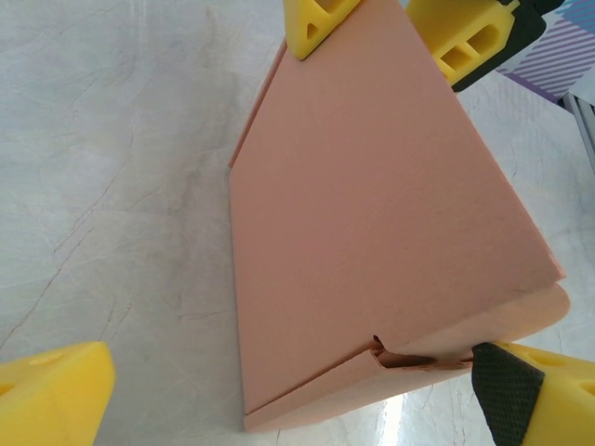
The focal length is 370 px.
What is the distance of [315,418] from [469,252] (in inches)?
4.34

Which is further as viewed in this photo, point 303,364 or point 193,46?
point 193,46

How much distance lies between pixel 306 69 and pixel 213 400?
0.147 m

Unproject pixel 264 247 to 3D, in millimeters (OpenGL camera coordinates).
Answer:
(-12, -10, -163)

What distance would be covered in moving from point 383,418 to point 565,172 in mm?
379

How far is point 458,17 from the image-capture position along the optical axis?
14.0 centimetres

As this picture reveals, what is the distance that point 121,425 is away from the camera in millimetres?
144

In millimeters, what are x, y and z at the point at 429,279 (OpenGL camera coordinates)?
(31, -12, -81)

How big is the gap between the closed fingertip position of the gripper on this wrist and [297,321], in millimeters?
34

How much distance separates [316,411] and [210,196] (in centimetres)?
13.8

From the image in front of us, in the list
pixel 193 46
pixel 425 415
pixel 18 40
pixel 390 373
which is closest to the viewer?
pixel 390 373

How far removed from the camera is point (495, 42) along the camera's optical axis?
141mm

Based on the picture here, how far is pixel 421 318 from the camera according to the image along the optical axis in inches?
3.18

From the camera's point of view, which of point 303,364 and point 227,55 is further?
point 227,55

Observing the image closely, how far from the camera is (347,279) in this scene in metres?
0.105

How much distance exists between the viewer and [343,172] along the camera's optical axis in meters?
0.115

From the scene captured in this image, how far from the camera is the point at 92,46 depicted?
26.4 centimetres

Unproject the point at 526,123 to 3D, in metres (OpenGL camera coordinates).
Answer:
(0.289, 0.125, -0.446)

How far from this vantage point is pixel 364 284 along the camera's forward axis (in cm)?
9.8

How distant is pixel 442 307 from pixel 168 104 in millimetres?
238

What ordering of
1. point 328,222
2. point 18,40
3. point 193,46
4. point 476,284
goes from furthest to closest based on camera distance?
point 193,46 → point 18,40 → point 328,222 → point 476,284

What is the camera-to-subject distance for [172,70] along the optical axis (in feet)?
0.914

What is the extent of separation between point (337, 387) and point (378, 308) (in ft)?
0.094

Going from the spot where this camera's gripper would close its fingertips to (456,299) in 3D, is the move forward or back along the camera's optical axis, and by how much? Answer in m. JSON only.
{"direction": "back", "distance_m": 0.018}

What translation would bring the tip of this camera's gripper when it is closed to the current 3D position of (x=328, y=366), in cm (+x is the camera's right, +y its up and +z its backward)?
(1.0, -0.7, -1.4)

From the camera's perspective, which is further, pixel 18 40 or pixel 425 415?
pixel 18 40

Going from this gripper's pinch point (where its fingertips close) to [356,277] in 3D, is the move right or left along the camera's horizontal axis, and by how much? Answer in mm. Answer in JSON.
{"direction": "right", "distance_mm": 17}
